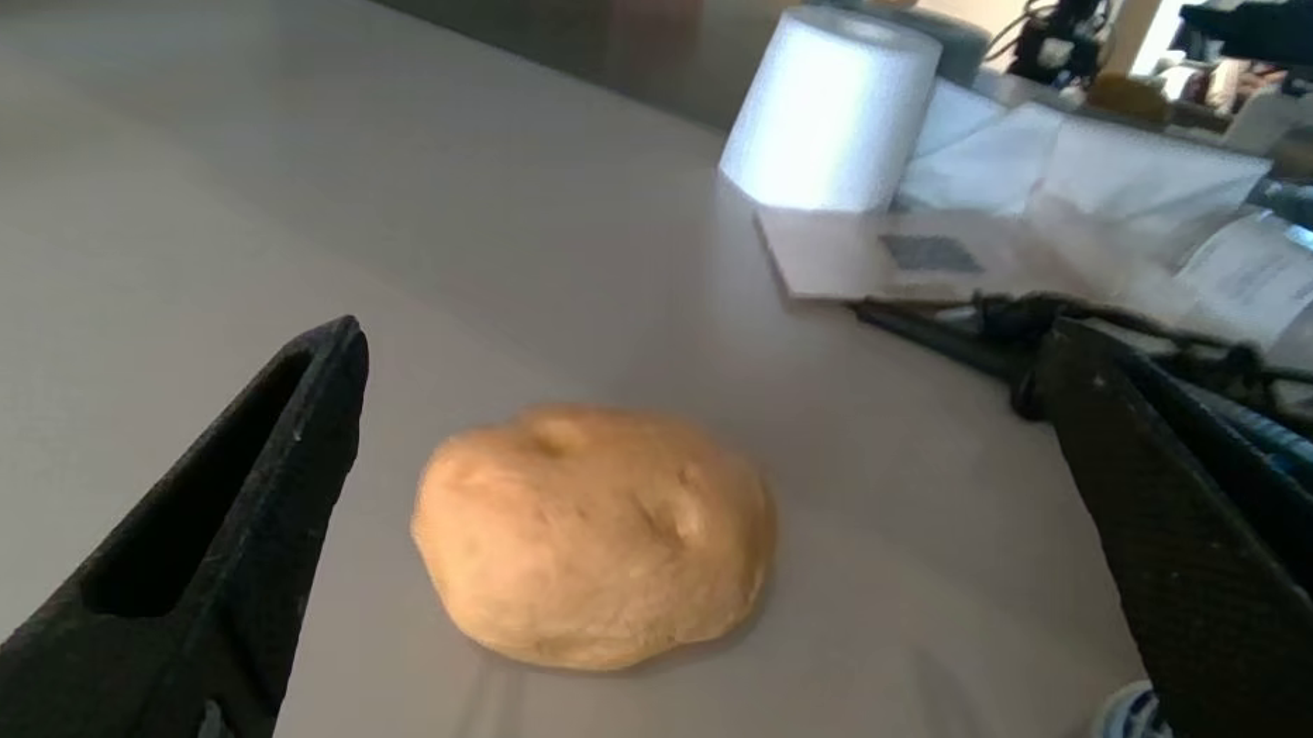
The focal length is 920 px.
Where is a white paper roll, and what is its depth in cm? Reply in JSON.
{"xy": [831, 107], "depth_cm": 47.6}
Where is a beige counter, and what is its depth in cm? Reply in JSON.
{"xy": [79, 286], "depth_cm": 31.5}
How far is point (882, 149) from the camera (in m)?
0.485
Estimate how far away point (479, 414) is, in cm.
29.3
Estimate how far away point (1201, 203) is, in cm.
42.3
